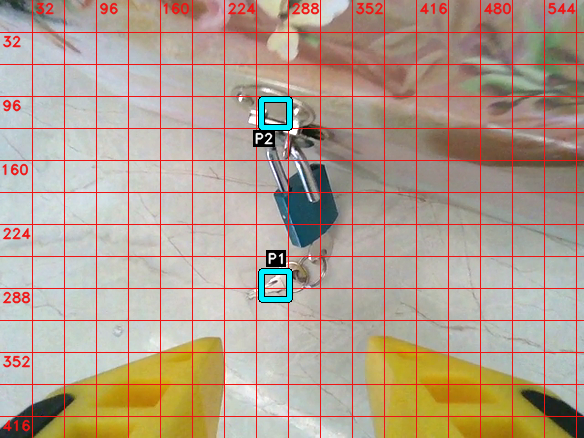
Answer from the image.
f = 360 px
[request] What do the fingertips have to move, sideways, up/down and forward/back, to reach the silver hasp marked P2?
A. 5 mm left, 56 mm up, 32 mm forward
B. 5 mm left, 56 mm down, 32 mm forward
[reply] A. 5 mm left, 56 mm up, 32 mm forward
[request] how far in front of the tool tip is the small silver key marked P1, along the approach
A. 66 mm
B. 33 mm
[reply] A. 66 mm
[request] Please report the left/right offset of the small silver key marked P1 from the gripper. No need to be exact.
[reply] 8 mm left
